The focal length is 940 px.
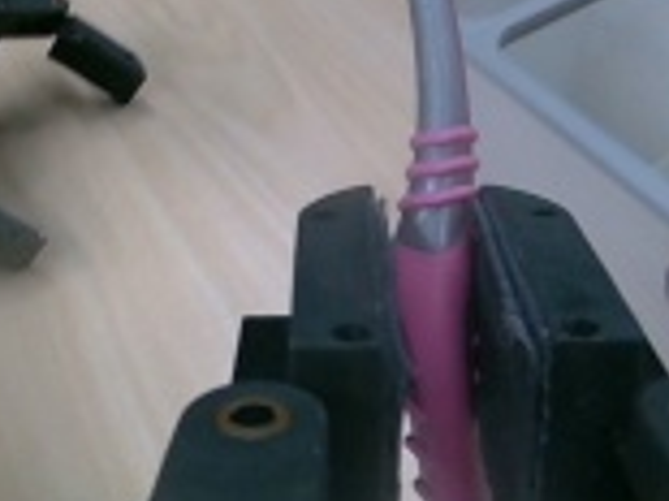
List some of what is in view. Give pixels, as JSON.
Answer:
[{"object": "toothbrush", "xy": [425, 157]}]

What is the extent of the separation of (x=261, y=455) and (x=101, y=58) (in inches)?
13.72

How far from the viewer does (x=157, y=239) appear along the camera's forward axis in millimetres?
348

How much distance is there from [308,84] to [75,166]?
0.336ft

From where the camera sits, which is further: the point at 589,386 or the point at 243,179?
the point at 243,179

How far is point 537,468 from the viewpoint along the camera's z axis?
0.080 metres

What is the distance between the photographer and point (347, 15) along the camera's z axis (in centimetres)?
42.2

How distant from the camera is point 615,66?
247 mm

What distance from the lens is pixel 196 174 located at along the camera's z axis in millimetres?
367

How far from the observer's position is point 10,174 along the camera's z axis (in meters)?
0.389

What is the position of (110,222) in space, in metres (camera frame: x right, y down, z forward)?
(-0.086, -0.011, 0.359)

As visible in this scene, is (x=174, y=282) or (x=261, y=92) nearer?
(x=174, y=282)

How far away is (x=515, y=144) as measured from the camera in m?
0.206

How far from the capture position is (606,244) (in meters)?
0.189

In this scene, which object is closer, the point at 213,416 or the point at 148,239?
the point at 213,416

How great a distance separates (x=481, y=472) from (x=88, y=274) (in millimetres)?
263

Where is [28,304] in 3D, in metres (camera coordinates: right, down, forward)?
(-0.109, 0.019, 0.336)

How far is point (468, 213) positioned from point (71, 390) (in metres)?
0.236
